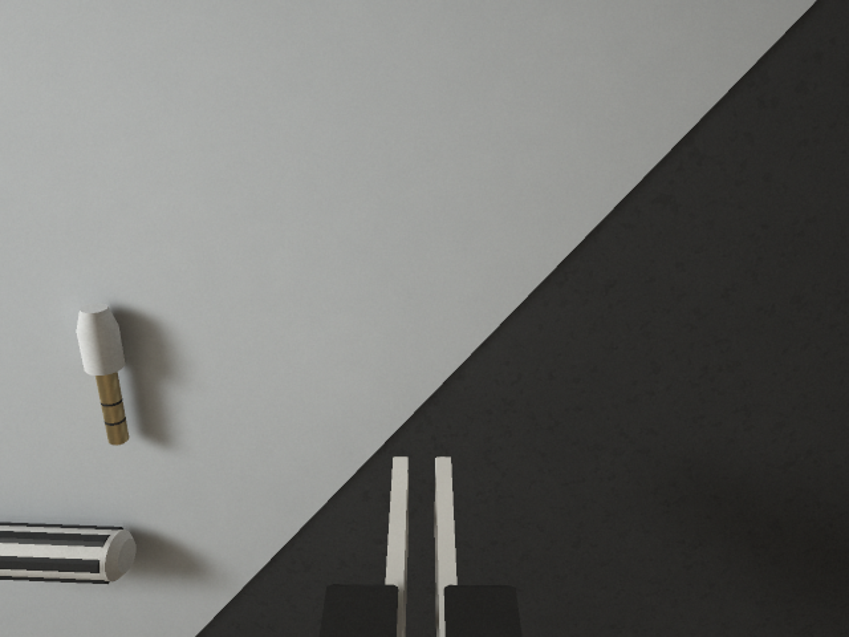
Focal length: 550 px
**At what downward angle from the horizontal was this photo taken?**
Roughly 64°.

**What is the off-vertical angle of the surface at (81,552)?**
Roughly 37°.

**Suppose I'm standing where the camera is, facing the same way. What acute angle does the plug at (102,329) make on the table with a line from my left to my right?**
Roughly 85°.

